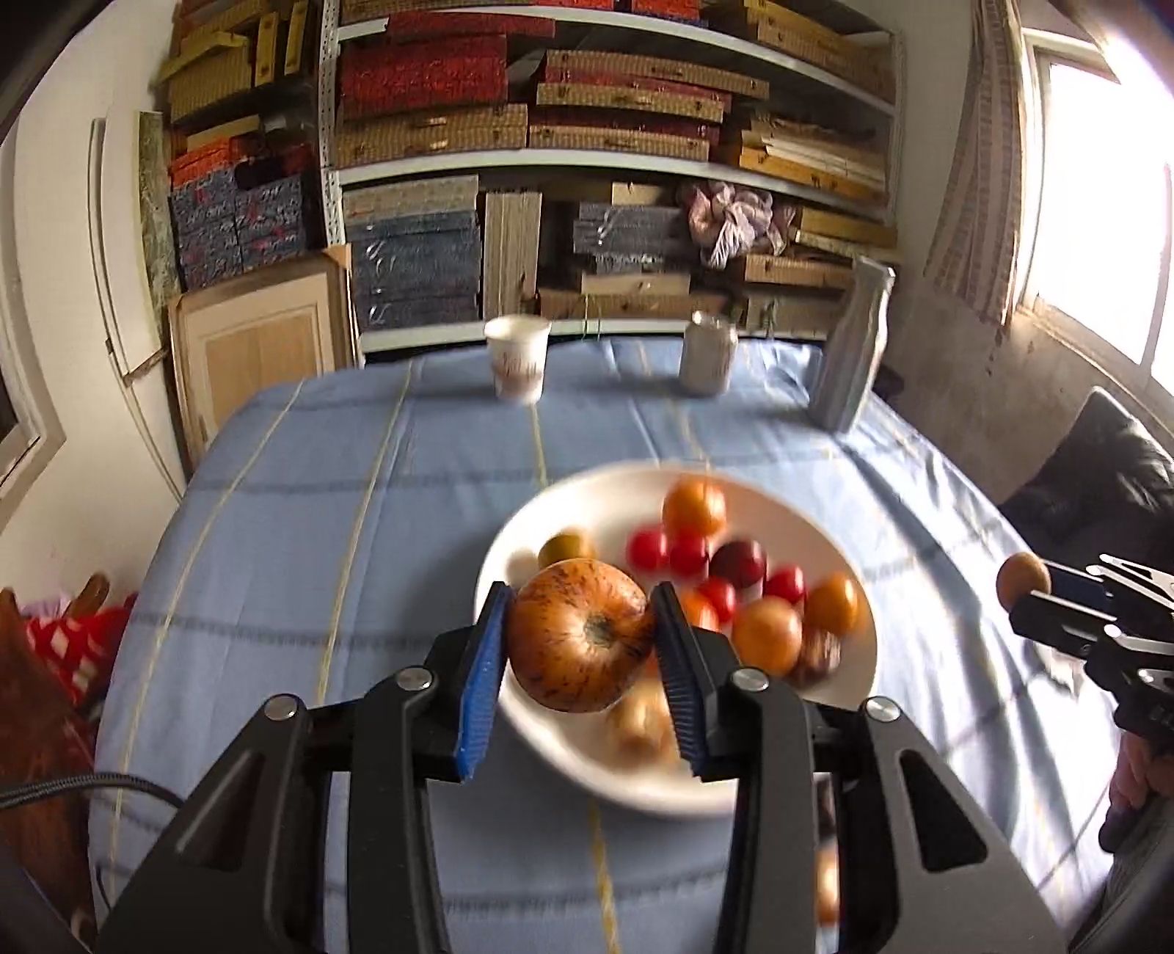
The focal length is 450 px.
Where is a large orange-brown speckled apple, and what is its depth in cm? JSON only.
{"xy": [579, 646], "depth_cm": 9.7}
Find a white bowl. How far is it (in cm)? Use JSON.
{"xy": [821, 535], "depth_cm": 30.3}
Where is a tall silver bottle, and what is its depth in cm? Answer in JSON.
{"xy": [855, 344], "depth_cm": 42.7}
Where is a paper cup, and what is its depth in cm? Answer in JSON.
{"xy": [517, 358], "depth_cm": 46.3}
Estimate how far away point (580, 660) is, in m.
0.096
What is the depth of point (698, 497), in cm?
30.8
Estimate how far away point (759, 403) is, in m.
0.529
